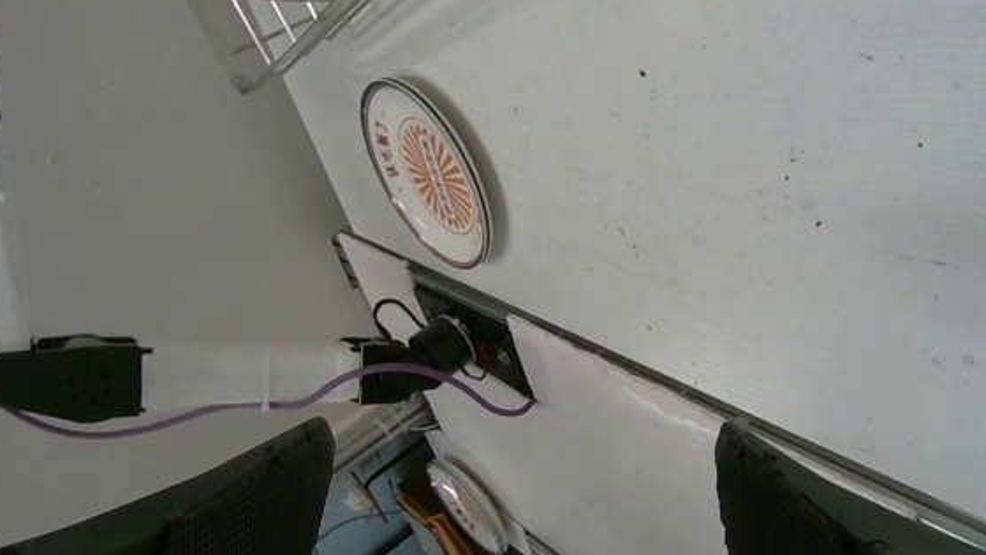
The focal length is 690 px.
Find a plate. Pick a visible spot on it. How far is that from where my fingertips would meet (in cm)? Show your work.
Where the fingertips would meet: at (522, 434), depth ≈ 14.9 cm
Plate: at (419, 157), depth ≈ 62.5 cm
Forward = object depth − fingertip depth = 62.5 − 14.9 = 47.6 cm
Right of the fingertips ≈ -11.3 cm
Down from the fingertips ≈ -19.8 cm
Straight-line distance = √(forward² + right² + down²) = √(47.6² + (-11.3)² + (-19.8)²) = 52.8 cm
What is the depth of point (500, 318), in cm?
70.0
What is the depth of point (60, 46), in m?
0.728
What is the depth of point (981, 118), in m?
0.266
